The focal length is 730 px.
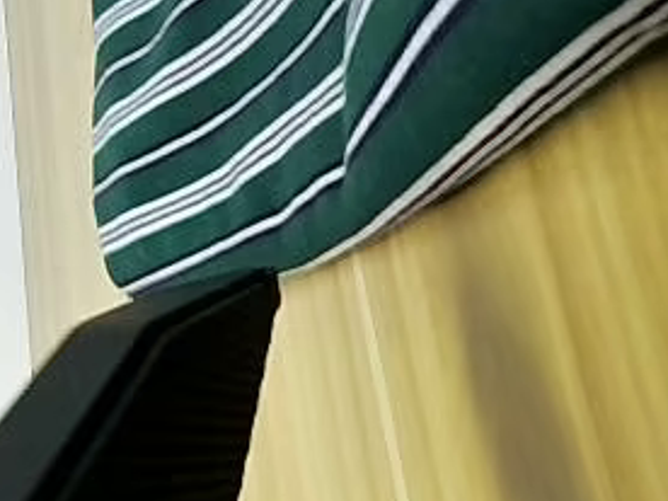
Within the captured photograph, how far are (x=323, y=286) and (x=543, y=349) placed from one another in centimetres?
7.9

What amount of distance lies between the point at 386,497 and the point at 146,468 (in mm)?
109

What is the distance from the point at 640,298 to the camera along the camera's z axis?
0.10 meters

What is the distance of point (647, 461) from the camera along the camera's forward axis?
4.12 inches

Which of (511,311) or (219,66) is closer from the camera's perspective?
(511,311)

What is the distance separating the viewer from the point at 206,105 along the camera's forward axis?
237 mm

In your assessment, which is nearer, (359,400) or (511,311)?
(511,311)

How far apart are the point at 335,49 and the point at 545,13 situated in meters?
0.08

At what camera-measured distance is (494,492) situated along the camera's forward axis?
0.14m

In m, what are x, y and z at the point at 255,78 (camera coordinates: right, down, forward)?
(-0.022, -0.049, 0.213)

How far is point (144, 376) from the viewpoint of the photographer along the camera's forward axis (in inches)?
2.72

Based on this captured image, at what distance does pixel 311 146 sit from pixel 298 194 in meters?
0.01

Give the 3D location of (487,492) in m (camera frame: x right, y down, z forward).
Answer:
(0.029, 0.046, 0.137)

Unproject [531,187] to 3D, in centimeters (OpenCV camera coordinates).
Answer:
(3.4, -1.1, 12.4)

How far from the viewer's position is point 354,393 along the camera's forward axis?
0.18 meters

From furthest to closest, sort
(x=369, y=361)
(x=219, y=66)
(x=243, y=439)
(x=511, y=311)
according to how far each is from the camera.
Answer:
(x=219, y=66)
(x=369, y=361)
(x=511, y=311)
(x=243, y=439)

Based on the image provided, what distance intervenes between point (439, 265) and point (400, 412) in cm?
3.6

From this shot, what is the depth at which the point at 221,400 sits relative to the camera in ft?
0.28

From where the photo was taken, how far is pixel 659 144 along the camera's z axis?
0.327ft

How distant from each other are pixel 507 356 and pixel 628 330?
0.03m

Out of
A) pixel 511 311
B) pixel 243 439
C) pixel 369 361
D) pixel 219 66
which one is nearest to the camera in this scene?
pixel 243 439

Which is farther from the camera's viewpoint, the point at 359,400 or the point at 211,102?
the point at 211,102

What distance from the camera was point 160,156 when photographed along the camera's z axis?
0.864 feet
